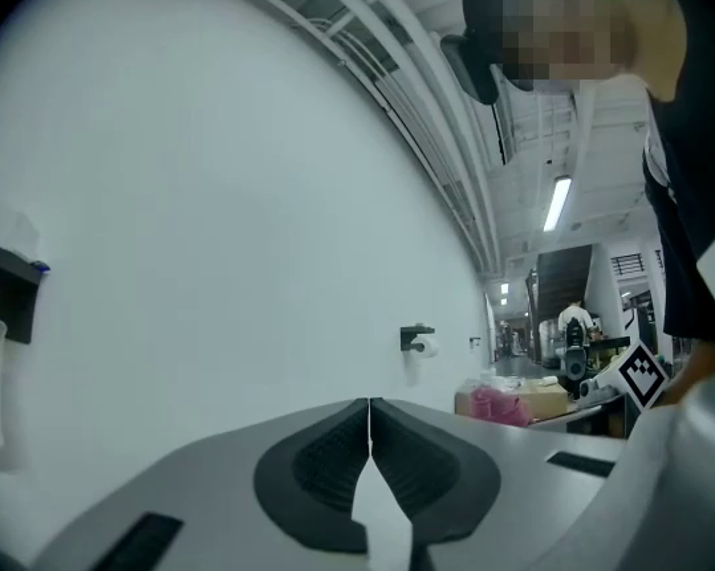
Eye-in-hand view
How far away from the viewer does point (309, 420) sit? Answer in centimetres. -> Seen from the camera, point (309, 420) lies at a depth of 7.7 cm.
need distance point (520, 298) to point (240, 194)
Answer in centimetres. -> Point (240, 194) lies at a distance from point (520, 298) of about 594.9 cm.
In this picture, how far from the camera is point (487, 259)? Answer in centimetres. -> The camera is separated from point (487, 259) by 328.1 cm.
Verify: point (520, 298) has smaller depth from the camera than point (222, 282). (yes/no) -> No
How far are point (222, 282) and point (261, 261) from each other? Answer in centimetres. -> From point (222, 282) to point (261, 261) it is 9.5 cm.
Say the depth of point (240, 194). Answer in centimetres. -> The image puts point (240, 194) at a depth of 37.6 cm.
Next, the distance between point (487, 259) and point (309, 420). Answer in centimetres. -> The distance from point (487, 259) to point (309, 420) is 404.2 cm.
